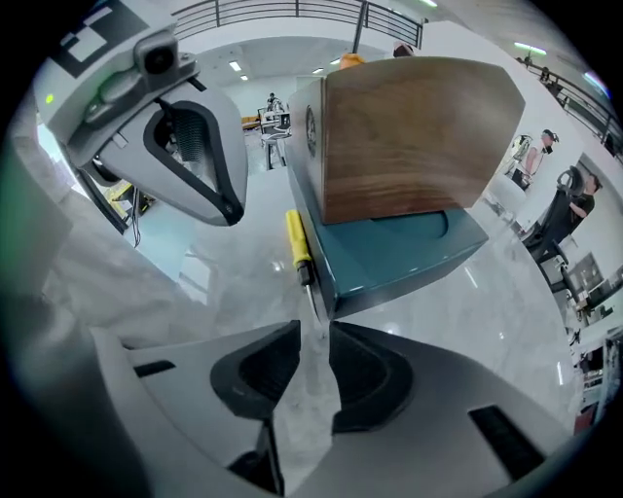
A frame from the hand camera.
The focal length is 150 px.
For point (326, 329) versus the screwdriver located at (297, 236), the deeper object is the screwdriver located at (297, 236).
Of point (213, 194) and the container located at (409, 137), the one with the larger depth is point (213, 194).
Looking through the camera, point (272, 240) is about 17 centimeters away.
